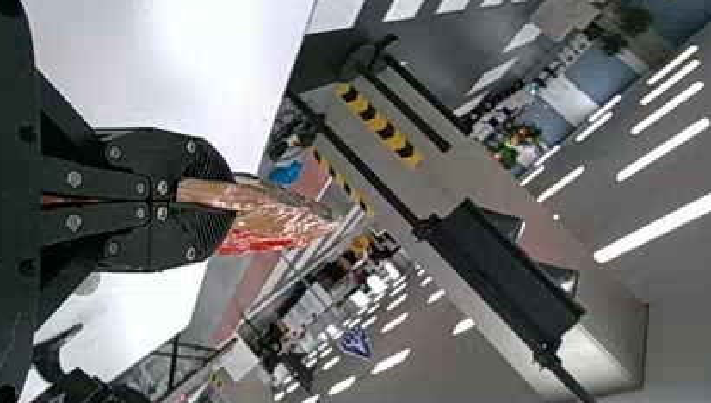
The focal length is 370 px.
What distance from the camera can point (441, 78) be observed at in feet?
15.168

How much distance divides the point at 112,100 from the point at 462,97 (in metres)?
6.785

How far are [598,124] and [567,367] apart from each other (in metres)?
10.283

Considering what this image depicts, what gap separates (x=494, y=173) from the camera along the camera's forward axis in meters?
2.928

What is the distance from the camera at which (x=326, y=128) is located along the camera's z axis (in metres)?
1.857

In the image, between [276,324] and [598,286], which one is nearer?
[598,286]

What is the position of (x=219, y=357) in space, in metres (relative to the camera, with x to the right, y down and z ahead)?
(-1.219, 1.398, 3.324)

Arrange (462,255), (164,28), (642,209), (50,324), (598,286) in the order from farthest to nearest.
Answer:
(642,209) > (598,286) > (462,255) > (50,324) > (164,28)

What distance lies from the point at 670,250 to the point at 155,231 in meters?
4.000

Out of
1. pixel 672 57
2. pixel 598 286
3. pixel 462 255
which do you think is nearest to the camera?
pixel 462 255

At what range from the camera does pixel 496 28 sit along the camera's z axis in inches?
183.31

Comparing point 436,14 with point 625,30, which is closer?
point 436,14

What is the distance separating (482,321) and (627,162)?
4813 mm

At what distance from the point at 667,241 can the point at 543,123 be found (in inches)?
437.10

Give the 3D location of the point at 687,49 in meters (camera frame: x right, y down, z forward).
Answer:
(8.590, -3.948, 9.628)

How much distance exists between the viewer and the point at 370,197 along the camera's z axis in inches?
114.56

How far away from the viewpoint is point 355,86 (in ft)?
8.855

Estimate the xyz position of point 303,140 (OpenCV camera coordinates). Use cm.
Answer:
(-39.2, -46.3, 282.5)

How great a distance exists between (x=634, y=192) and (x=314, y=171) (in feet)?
13.207

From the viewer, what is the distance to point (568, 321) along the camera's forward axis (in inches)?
63.76

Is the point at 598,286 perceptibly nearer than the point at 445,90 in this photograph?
Yes

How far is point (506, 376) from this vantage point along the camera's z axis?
4180mm

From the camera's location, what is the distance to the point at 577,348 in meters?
2.350
